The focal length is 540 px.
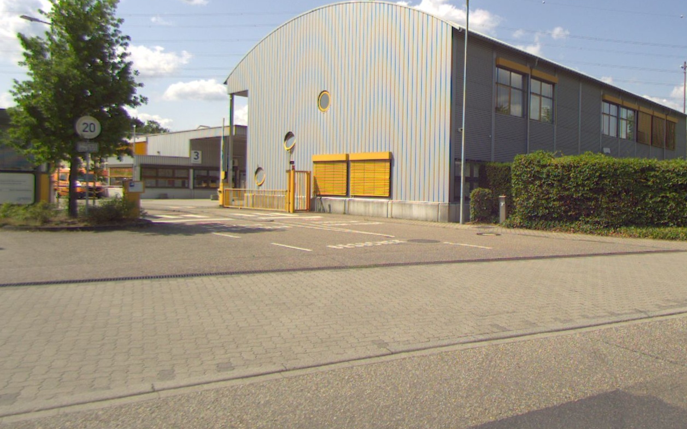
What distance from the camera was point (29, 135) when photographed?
52.1 feet

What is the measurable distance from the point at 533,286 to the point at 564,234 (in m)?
8.24

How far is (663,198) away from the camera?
15.6 metres

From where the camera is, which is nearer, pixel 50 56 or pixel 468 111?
pixel 50 56

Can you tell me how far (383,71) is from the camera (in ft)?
74.4

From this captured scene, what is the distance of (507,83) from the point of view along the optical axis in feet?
75.4

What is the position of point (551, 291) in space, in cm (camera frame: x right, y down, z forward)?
(303, 109, 756)

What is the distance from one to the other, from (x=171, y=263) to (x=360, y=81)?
15726 mm

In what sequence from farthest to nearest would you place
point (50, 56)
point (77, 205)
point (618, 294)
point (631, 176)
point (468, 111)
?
point (468, 111)
point (77, 205)
point (631, 176)
point (50, 56)
point (618, 294)

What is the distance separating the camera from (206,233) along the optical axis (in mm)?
14091

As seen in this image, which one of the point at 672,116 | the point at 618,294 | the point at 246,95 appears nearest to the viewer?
the point at 618,294

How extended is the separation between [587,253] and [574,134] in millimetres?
18390

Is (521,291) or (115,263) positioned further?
(115,263)

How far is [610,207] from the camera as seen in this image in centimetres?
1597

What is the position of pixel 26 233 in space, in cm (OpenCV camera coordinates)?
(-736, 39, 1381)

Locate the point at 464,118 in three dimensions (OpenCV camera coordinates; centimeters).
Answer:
(485, -369, 2103)

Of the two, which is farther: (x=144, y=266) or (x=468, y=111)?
(x=468, y=111)

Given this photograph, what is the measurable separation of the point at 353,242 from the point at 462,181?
10.2m

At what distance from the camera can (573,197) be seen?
16.9m

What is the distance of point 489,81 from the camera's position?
21.9 metres

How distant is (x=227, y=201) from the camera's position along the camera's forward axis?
30.0 meters

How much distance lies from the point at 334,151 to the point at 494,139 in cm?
735

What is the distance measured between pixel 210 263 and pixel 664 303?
712 cm
